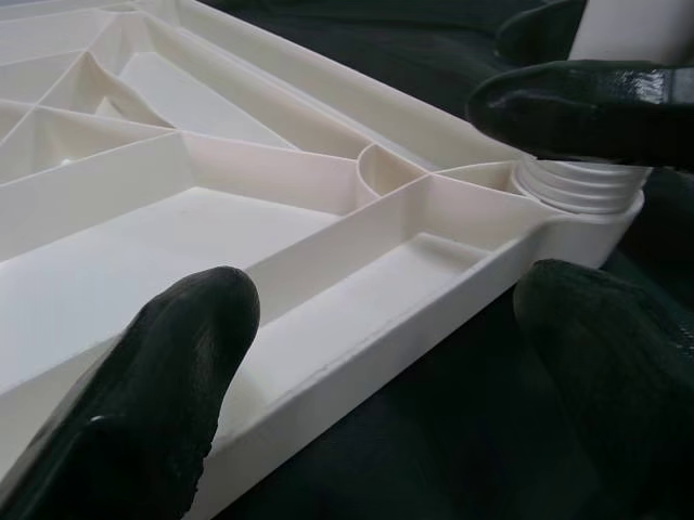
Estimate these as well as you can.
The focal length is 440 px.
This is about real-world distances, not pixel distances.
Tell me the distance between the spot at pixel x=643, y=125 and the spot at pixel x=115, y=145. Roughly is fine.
Approximately 22cm.
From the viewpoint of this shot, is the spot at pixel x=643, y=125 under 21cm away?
Yes.
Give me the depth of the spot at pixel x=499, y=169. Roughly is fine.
I'd say 18cm.
